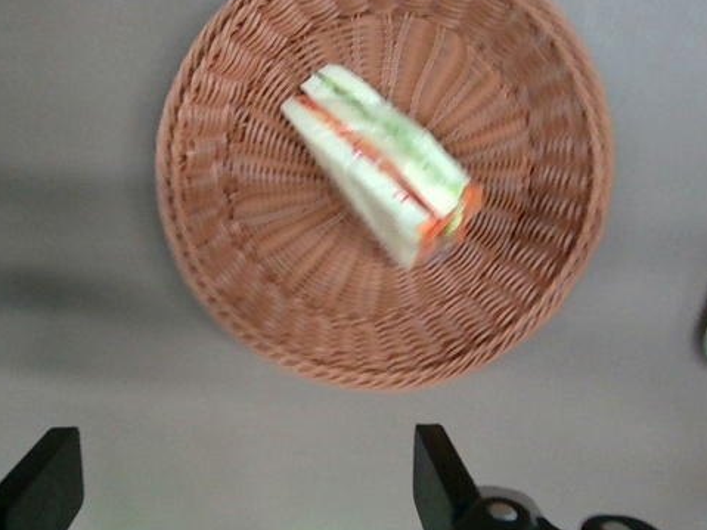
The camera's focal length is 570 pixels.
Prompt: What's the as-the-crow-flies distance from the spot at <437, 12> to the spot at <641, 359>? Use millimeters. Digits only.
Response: 322

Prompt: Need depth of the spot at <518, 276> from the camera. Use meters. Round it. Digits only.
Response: 0.42

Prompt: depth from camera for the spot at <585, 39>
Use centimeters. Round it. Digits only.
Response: 40

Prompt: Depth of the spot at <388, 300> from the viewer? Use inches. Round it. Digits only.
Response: 17

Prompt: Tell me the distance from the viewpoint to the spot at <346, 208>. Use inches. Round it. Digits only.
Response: 16

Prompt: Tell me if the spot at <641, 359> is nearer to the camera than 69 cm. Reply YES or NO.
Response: YES

